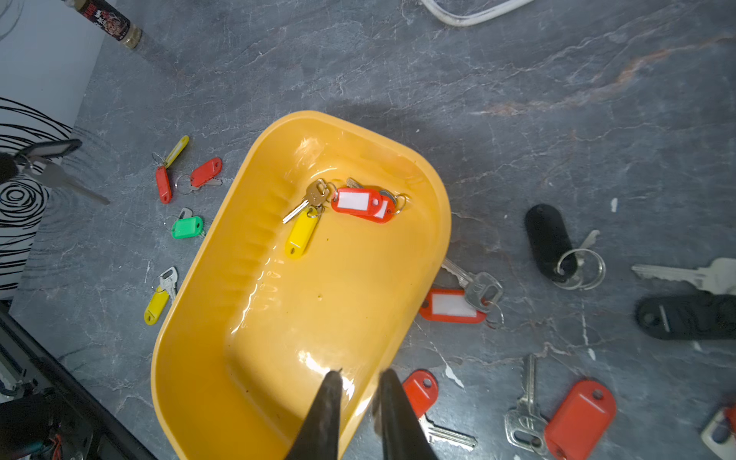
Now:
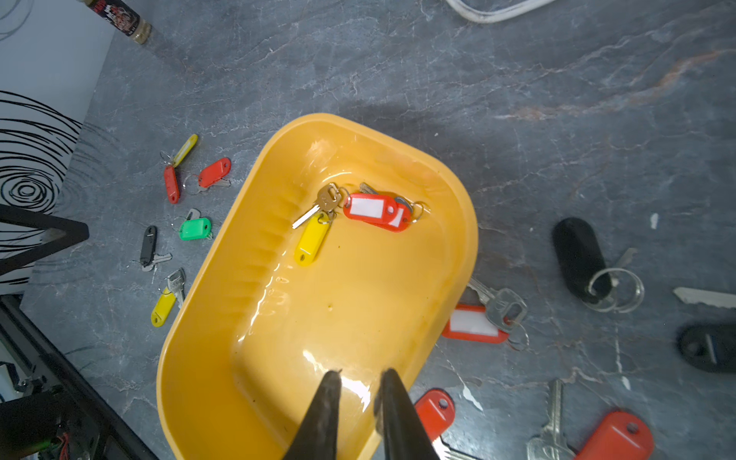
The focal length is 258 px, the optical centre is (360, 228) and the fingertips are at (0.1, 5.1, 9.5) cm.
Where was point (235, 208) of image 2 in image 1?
[225, 204]
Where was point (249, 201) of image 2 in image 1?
[239, 197]
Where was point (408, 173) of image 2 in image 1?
[392, 167]
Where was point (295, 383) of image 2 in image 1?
[287, 372]
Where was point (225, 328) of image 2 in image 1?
[218, 322]
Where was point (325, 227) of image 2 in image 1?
[314, 220]
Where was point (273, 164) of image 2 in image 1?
[263, 161]
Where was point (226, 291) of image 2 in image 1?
[218, 285]
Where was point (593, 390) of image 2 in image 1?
[563, 362]
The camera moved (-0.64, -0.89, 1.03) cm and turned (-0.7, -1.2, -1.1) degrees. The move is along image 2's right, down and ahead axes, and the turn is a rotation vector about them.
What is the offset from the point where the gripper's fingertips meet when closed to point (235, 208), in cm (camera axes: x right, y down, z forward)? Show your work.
Match in image 1: (225, 204)
Lens distortion: small
Without the rotation = (225, 204) rotated by (0.7, 1.2, 1.1) degrees = (232, 199)
Shift in y = 199 - 208 = -9 px, too small to triangulate
Depth by eye ≈ 19.5 cm
Right of the camera = (x - centre x) × depth / focal length = (235 - 360) × 19.5 / 258 = -9.4 cm
Down from the camera = (y - centre y) × depth / focal length = (208 - 228) × 19.5 / 258 = -1.5 cm
Offset = (right, down, depth) - fingertips = (-9.4, -1.5, 19.5) - (0.1, 5.1, 9.5) = (-9.5, -6.6, 10.0) cm
Between the fingers? no
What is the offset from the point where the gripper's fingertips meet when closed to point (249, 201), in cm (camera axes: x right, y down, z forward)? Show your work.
Match in image 1: (239, 197)
Lens distortion: small, but non-square pixels can throw off triangulation
Depth by eye ≈ 20.1 cm
Right of the camera = (x - centre x) × depth / focal length = (249 - 360) × 20.1 / 258 = -8.6 cm
Down from the camera = (y - centre y) × depth / focal length = (201 - 228) × 20.1 / 258 = -2.1 cm
Offset = (right, down, depth) - fingertips = (-8.6, -2.1, 20.1) - (0.1, 5.1, 9.5) = (-8.7, -7.2, 10.6) cm
Between the fingers? no
